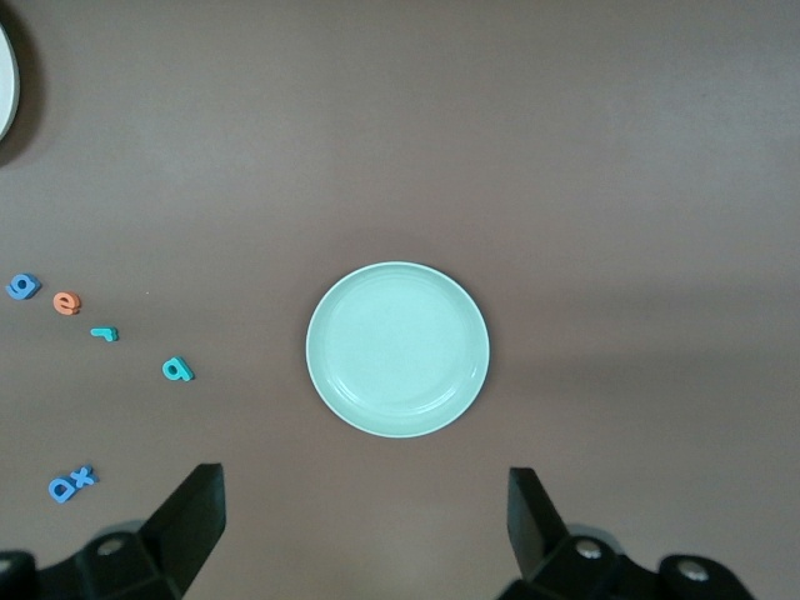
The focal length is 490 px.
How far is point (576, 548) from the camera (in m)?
0.104
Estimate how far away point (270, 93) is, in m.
0.498
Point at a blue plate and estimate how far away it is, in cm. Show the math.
Location: (398, 338)
Edges: (306, 350), (489, 350)
Size in the image = 489 - 306 = 183 px
Physical size: about 19.8 cm
Distance from the camera = focal length * physical size / size in the image = 490 * 19.8 / 183 = 53.0 cm
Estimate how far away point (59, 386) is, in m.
0.583
